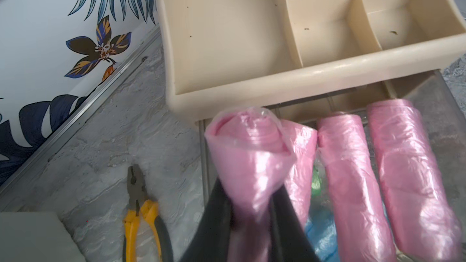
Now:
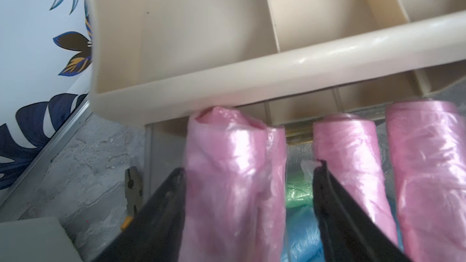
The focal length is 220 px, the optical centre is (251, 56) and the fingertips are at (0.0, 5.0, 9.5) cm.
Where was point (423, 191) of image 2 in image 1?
[395, 161]
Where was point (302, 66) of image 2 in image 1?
[317, 75]
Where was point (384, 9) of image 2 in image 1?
[365, 41]
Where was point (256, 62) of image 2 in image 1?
[286, 74]
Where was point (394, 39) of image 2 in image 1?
[373, 60]
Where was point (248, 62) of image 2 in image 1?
[281, 74]
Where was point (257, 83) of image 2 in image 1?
[286, 88]
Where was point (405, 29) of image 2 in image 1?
[379, 54]
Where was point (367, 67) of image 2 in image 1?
[357, 78]
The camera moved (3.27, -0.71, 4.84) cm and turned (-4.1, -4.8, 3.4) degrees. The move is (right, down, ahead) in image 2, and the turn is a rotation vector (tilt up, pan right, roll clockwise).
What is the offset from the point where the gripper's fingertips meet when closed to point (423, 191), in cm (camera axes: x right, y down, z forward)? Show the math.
In image 1: (395, 161)
Lens distortion: small
Corrected for the turn = (395, 161) rotated by (4.1, 4.8, -3.4) degrees = (424, 139)
Disparity in y = 139 − 191 = -52 px
Pixels from centre = 139 − 56 = 83 px
Depth = (focal length × move down − pixels from centre × move ahead) ÷ disparity = (220 × (-0.71) − 83 × 4.84) ÷ (-52) = (-156.2 − 401.72) ÷ (-52) = -557.92 ÷ (-52) = 10.7 cm
Right of the camera ≈ 8.4 cm
Down from the camera ≈ 6.2 cm
From the fingertips = (right, down, depth) − fingertips = (8.4, 6.2, 10.7) − (0.0, 5.0, 9.5) = (8.4, 1.2, 1.2) cm
If I closed now, would that point be between the fingertips? no
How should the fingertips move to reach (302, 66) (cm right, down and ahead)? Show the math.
In image 1: (317, 75)
Lens distortion: small
Corrected for the turn = (317, 75) rotated by (4.1, 4.8, -3.4) degrees = (338, 55)
Disparity in x = 338 − 302 = 36 px
Pixels from centre = 338 − 251 = 87 px
Depth = (focal length × move right − pixels from centre × move ahead) ÷ disparity = (220 × 3.27 − 87 × 4.84) ÷ 36 = (719.4 − 421.08) ÷ 36 = 298.32 ÷ 36 = 8.3 cm
Right of the camera = (x − centre x) × depth ÷ focal length = (302 − 251) × 8.3 ÷ 220 = 1.9 cm
Down from the camera = (y − centre y) × depth ÷ focal length = (66 − 56) × 8.3 ÷ 220 = 0.4 cm
From the fingertips = (right, down, depth) − fingertips = (1.9, 0.4, 8.3) − (0.0, 5.0, 9.5) = (1.9, -4.6, -1.2) cm
If I closed now, would that point be between the fingertips? no
